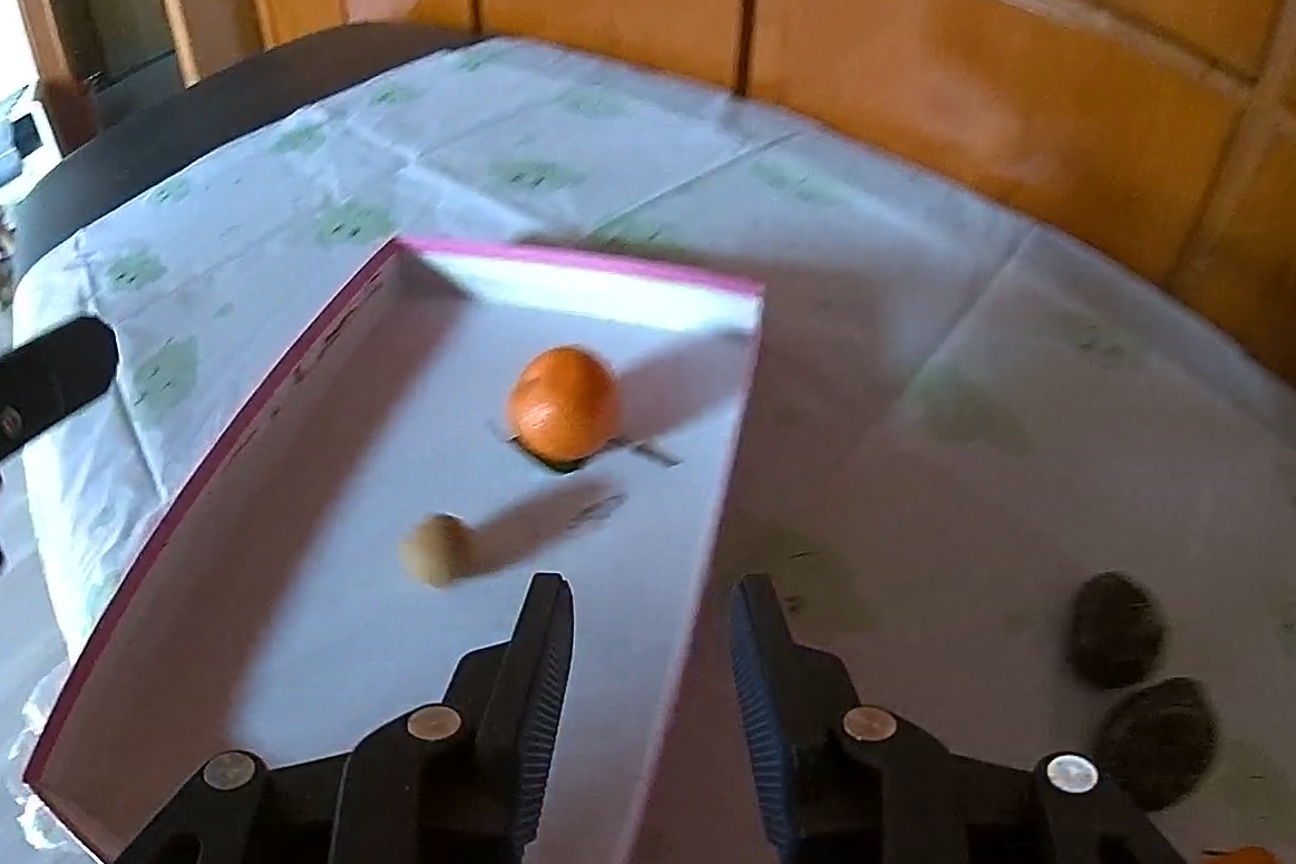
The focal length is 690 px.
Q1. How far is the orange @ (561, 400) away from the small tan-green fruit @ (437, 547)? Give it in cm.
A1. about 6.6 centimeters

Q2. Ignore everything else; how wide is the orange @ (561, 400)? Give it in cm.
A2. about 4.3 centimeters

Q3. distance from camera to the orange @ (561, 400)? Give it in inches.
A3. about 9.4 inches

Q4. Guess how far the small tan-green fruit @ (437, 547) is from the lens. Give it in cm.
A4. about 21.8 centimeters

